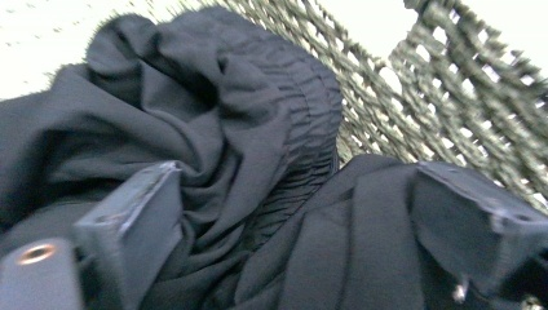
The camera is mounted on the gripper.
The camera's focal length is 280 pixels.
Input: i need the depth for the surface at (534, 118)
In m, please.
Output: 0.104 metres
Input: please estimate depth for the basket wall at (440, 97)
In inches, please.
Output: 5.0 inches
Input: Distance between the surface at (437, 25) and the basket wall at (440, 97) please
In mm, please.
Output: 33 millimetres
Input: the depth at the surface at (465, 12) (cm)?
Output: 10.2 centimetres
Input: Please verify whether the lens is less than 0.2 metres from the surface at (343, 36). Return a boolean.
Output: true
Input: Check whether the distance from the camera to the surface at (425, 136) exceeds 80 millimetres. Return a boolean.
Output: true
